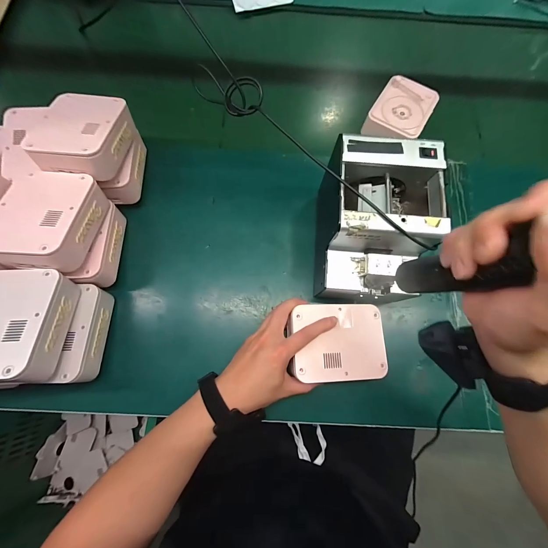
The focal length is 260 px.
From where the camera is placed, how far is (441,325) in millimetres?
245

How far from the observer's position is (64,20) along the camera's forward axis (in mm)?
592

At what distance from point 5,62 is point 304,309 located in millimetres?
767

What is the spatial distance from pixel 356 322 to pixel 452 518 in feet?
2.01

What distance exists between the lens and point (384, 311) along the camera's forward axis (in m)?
0.41

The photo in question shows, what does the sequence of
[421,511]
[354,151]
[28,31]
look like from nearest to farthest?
[354,151] → [28,31] → [421,511]

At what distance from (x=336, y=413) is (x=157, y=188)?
46.5cm

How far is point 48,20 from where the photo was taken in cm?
57.7

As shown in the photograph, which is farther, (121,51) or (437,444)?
(437,444)

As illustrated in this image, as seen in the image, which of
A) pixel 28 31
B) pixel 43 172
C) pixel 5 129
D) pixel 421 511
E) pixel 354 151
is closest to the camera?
pixel 354 151

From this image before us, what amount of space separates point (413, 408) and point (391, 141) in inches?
15.30

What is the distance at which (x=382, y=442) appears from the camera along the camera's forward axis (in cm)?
43.8

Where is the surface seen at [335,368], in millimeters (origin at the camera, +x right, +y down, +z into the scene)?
(78, 122, 337)

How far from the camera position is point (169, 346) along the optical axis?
464 mm

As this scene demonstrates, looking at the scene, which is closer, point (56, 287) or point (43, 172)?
point (56, 287)

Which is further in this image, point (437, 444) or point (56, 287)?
point (437, 444)

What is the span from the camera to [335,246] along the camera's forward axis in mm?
350

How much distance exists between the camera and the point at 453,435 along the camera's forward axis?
0.65 metres

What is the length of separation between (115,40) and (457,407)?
978 millimetres

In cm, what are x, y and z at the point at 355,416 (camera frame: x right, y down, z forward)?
(12.9, 22.6, 41.7)

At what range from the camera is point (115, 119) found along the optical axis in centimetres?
36.1

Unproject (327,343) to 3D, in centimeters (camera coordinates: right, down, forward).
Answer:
(7.0, 9.2, 34.5)

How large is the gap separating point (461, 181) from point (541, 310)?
1.420 feet
